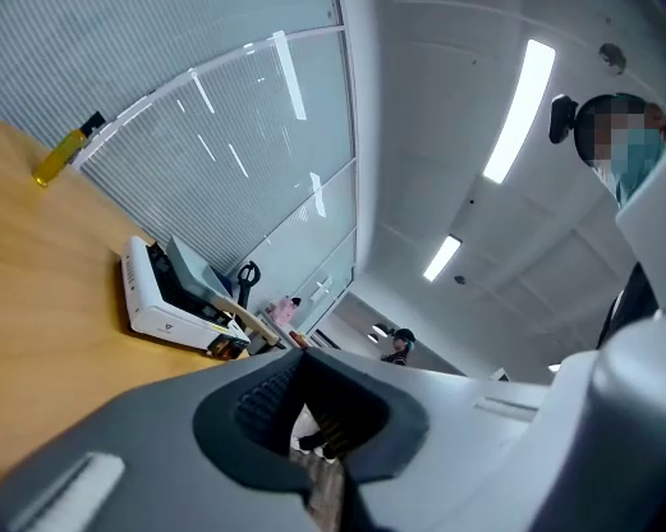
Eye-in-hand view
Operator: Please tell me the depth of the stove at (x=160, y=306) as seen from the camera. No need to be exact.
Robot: 23 cm.
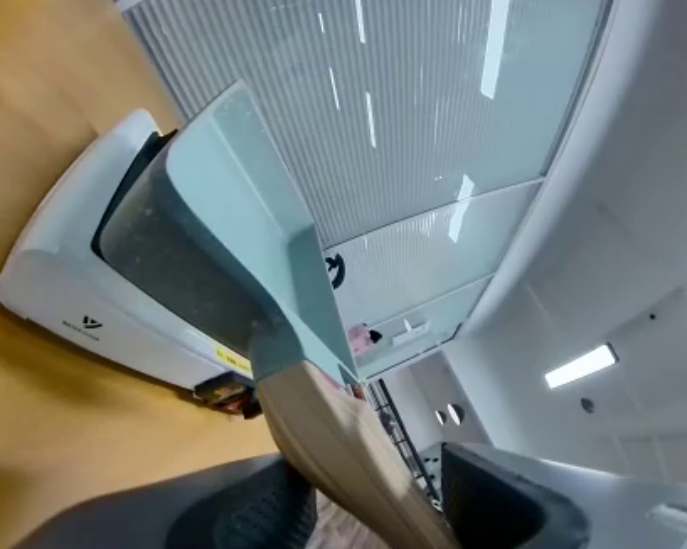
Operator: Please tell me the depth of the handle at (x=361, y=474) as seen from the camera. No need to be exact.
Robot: 7 cm.
